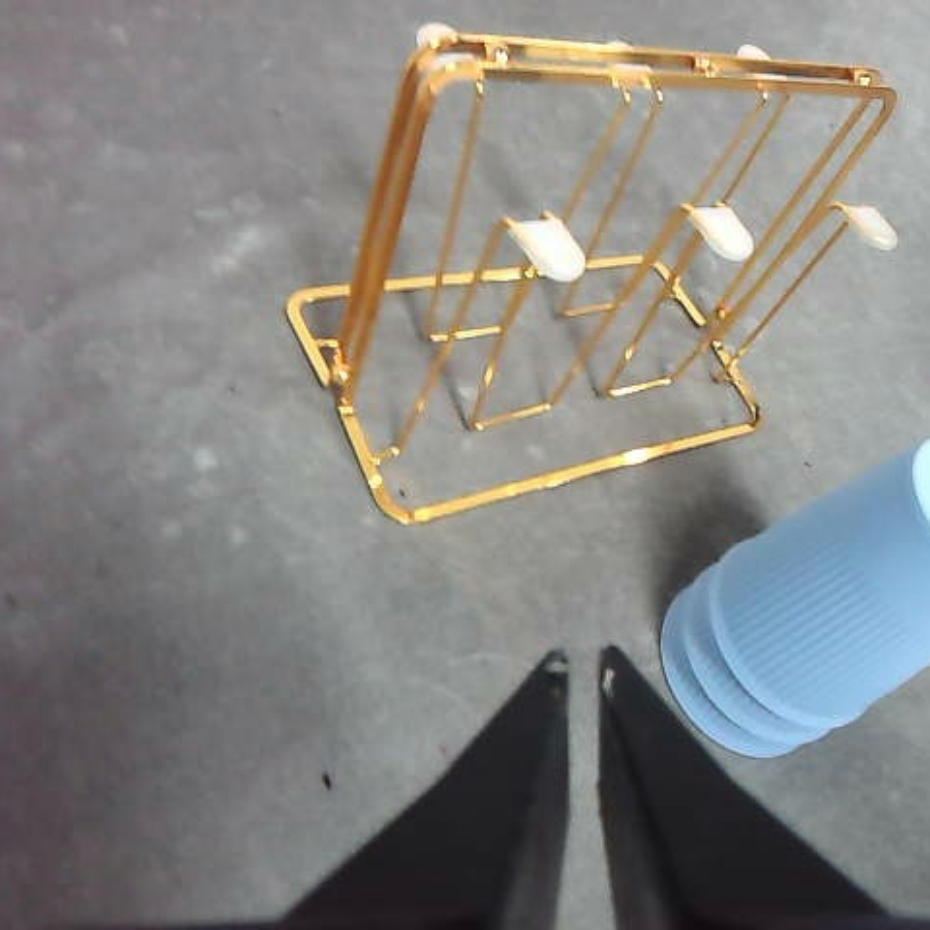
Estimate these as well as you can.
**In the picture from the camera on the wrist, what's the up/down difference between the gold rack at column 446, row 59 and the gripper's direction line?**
Up 9.3 cm.

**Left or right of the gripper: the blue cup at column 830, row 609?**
Right.

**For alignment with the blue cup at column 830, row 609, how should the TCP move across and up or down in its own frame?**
Right 8.1 cm / down 7.6 cm.

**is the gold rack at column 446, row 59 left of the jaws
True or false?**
True.

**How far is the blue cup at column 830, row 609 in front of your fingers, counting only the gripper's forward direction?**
15.2 cm.

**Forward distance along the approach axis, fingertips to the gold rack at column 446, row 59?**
19.6 cm.

